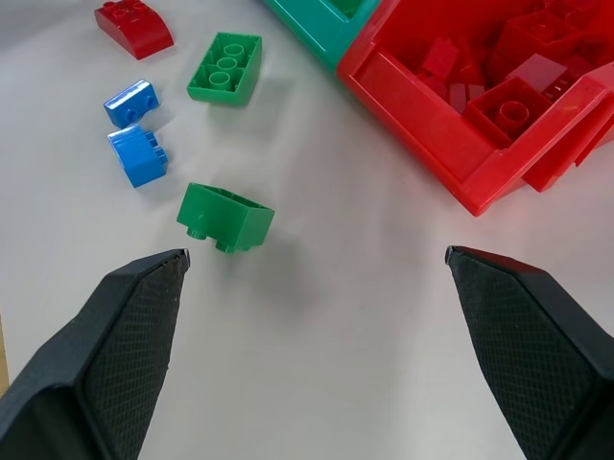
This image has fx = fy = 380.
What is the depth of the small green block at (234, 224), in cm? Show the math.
Real span: about 4.2 cm
Opposite edges: (181, 203), (265, 237)
Apparent span = sqrt((265 - 181)^2 + (237 - 203)^2) = 91 px
Depth = focal length * real span / apparent span = 380 * 4.2 / 91 = 17.5 cm
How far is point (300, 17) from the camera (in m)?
0.239
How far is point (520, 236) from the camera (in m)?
0.190
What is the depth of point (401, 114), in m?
0.192
